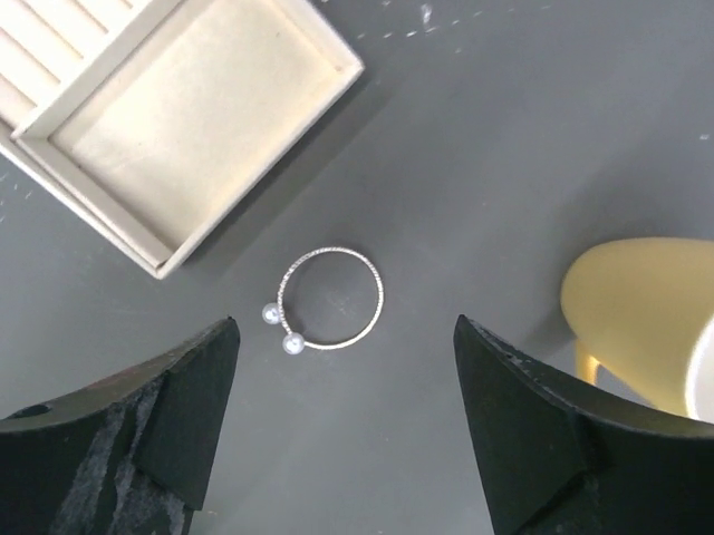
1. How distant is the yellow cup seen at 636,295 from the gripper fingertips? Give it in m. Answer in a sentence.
Measured from the fingertips, the yellow cup seen at 636,295 is 0.136 meters away.
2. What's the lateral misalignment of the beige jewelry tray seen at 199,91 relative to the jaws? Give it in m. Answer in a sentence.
Lining my fingers up with the beige jewelry tray seen at 199,91 takes a sideways move of 0.070 meters to the left.
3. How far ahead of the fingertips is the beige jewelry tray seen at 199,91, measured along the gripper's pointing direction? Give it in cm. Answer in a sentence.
Looking down the gripper's axis, the fingertips are behind the beige jewelry tray seen at 199,91 by 11.4 centimeters.
